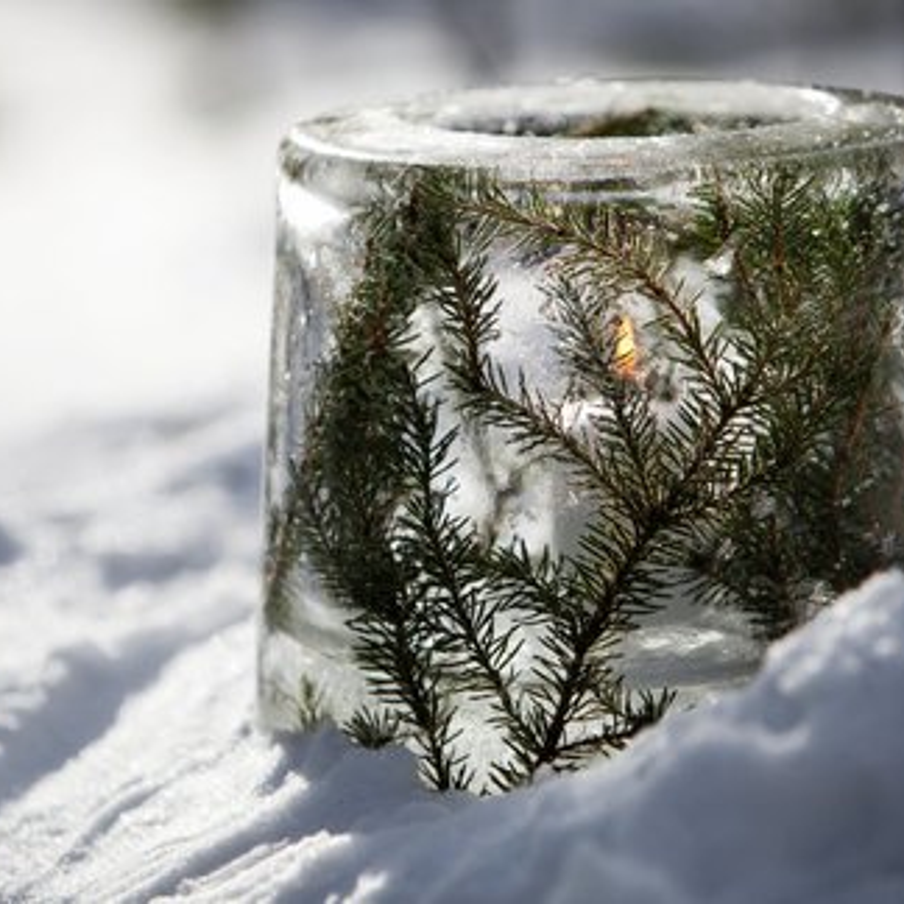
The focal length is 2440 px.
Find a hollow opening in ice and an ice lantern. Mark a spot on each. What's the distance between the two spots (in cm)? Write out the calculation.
Hollow opening in ice: pixel (606, 124), depth ≈ 82.8 cm
Ice lantern: pixel (601, 400), depth ≈ 71.2 cm
Offset across the image ≈ 9.7 cm
Depth offset = 82.8 - 71.2 = 11.6 cm
Distance = √(offset across the image² + depth offset²) = √(9.7² + 11.6²) = 15.1 cm
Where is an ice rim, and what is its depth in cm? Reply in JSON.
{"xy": [654, 152], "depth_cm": 71.8}
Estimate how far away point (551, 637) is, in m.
0.72
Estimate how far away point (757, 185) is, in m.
0.71
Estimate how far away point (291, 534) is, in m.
0.77
